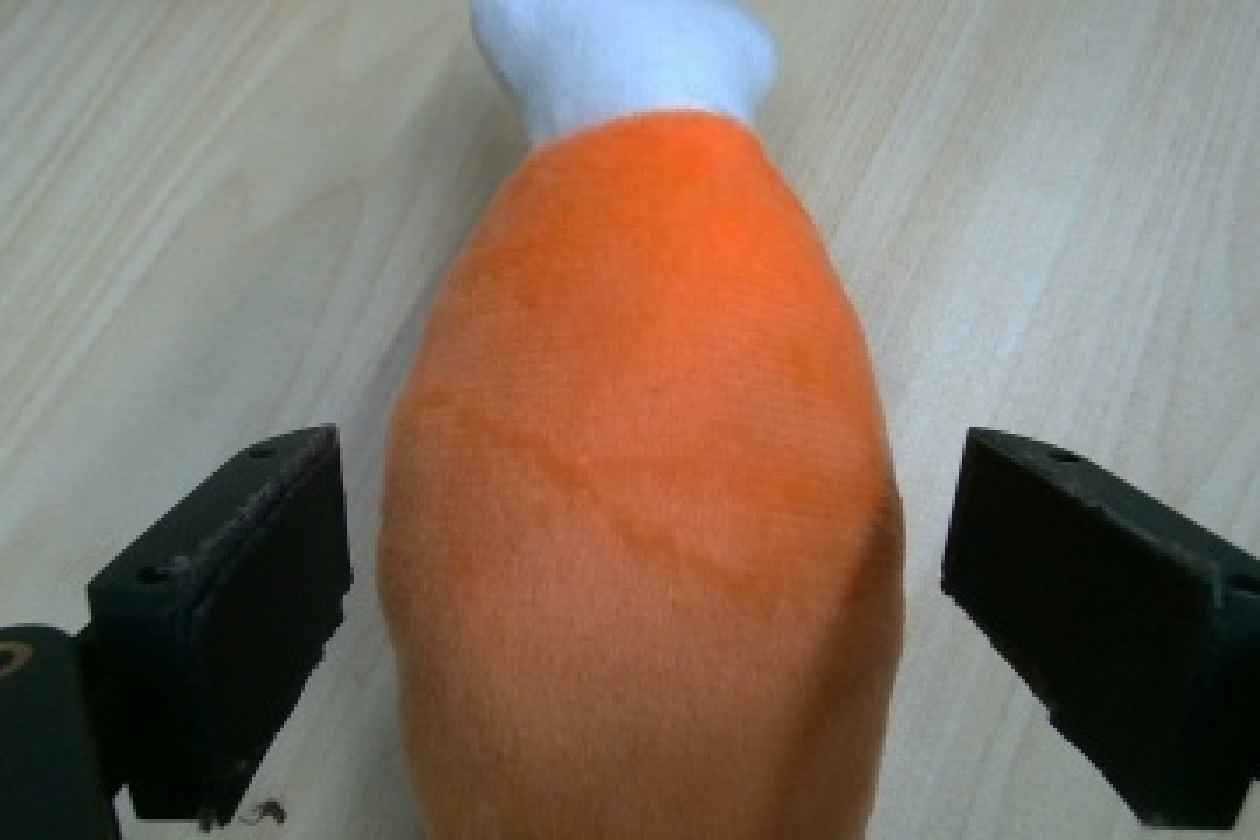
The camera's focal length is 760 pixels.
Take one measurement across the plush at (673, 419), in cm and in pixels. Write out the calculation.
Real span: about 6.5 cm
Edges: (393, 419), (880, 419)
Span in pixels = 880 - 393 = 487 px
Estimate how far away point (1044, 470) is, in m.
0.083
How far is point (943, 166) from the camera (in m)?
0.153
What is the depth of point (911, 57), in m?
0.157
